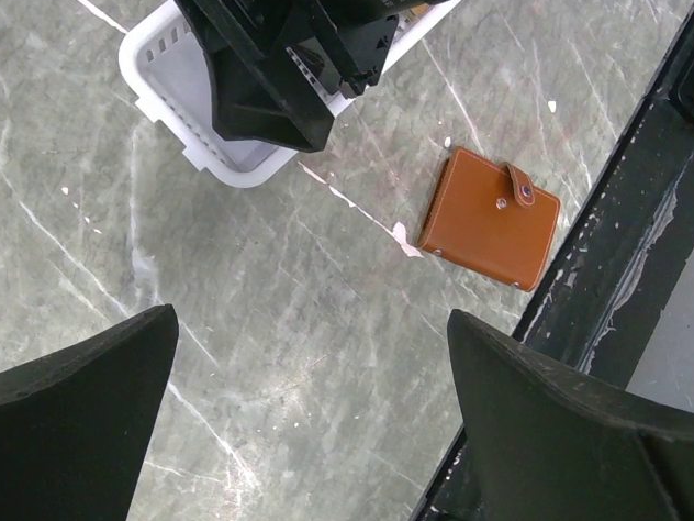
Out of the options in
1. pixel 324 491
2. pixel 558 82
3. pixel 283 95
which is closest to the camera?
pixel 283 95

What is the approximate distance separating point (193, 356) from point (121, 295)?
0.059 m

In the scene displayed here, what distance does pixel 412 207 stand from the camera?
0.354 meters

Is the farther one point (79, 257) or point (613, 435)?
point (79, 257)

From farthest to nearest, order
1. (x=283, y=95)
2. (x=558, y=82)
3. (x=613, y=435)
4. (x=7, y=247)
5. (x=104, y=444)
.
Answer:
1. (x=558, y=82)
2. (x=7, y=247)
3. (x=283, y=95)
4. (x=104, y=444)
5. (x=613, y=435)

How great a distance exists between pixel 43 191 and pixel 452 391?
1.022 ft

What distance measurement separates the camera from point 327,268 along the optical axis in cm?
33.2

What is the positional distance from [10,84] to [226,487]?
0.919ft

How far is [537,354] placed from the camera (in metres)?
0.106

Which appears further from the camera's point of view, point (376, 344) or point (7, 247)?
point (376, 344)

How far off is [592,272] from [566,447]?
380mm

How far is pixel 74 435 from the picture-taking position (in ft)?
0.292

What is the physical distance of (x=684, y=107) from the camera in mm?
437

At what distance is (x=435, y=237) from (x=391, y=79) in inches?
4.71

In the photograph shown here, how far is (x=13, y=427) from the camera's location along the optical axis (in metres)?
0.072

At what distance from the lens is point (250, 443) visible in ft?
1.030

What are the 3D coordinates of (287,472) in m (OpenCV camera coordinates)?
(-0.041, 0.145, 0.323)

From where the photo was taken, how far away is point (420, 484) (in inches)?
14.12

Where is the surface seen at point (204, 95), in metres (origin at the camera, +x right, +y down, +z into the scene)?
(-0.088, -0.102, 0.289)

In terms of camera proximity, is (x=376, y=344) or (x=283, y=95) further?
(x=376, y=344)

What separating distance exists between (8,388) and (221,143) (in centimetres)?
24.1

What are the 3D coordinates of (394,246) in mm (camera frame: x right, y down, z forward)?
(35, -10, 350)

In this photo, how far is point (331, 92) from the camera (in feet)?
0.879
